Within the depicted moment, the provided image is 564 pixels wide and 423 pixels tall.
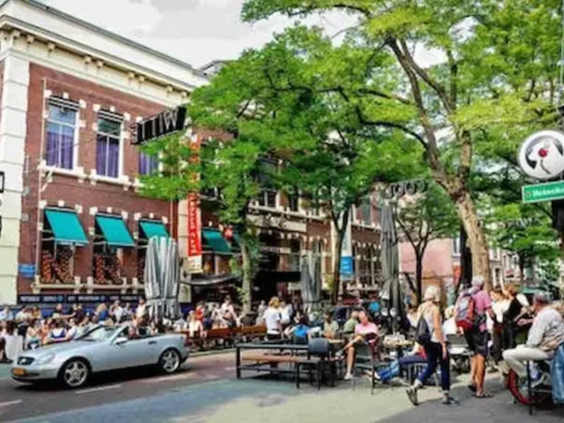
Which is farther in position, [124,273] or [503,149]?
[124,273]

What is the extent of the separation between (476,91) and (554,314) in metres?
10.1

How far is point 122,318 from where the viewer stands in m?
19.2

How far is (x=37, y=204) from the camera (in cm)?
2044

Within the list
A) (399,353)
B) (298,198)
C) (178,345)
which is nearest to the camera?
(399,353)

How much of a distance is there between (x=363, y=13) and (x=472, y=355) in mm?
8584

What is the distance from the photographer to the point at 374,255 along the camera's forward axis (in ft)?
129

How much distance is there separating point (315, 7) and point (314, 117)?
6470 millimetres

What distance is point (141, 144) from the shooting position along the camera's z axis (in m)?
20.6

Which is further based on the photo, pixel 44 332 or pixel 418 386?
pixel 44 332

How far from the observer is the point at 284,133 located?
21486 millimetres

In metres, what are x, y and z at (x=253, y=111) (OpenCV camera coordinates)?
(-1.22, -4.19, 23.89)

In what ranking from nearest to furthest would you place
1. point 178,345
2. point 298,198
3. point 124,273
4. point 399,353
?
point 399,353, point 178,345, point 124,273, point 298,198

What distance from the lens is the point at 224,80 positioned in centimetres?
1963

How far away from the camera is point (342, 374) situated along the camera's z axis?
40.1 ft

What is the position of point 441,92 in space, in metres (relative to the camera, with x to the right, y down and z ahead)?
(4.17, -3.11, 14.73)

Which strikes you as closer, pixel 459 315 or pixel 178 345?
pixel 459 315

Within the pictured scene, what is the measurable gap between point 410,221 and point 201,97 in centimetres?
1684

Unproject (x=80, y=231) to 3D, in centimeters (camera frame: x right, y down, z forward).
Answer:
(-740, 74, 2103)

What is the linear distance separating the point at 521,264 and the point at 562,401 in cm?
3017

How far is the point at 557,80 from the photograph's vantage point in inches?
604

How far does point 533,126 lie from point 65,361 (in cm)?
1185

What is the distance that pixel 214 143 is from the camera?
22756 millimetres
